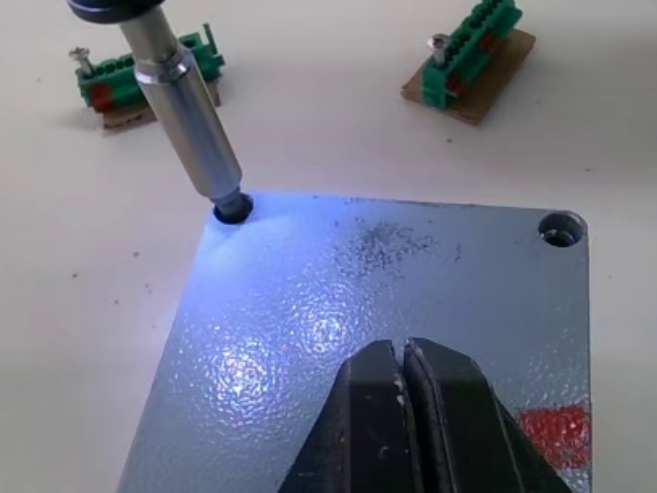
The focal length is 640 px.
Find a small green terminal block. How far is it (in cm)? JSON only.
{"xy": [447, 75], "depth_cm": 19.7}
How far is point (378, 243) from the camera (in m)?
0.120
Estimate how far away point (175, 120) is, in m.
0.108
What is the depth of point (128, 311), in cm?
18.5
